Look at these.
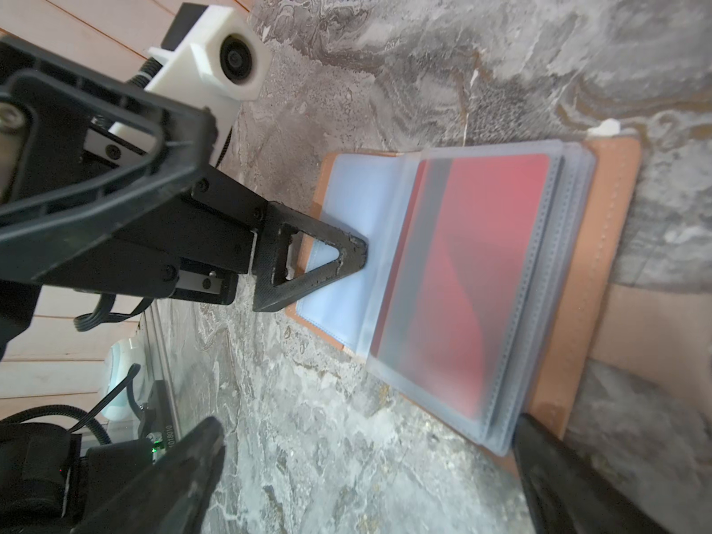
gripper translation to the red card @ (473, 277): 3.9 cm right / 3.5 cm up / 3.1 cm forward.
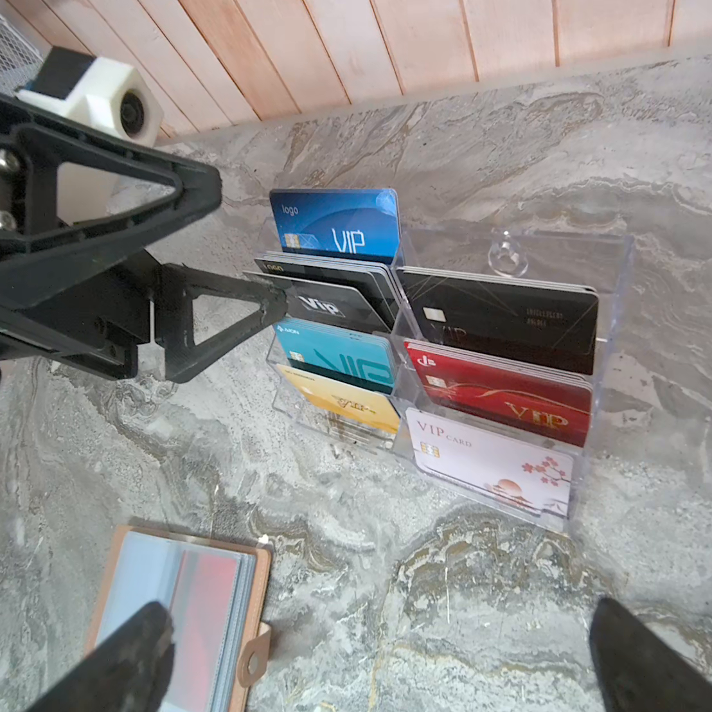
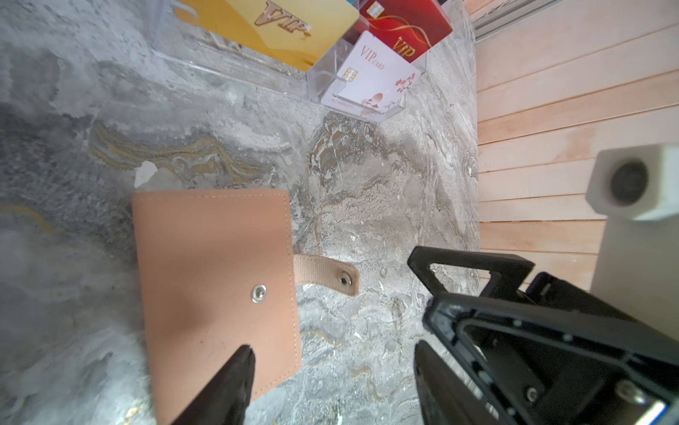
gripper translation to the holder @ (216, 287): 5.5 cm left / 0.8 cm up / 2.9 cm forward.
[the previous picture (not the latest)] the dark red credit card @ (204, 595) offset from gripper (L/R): 11.6 cm left.
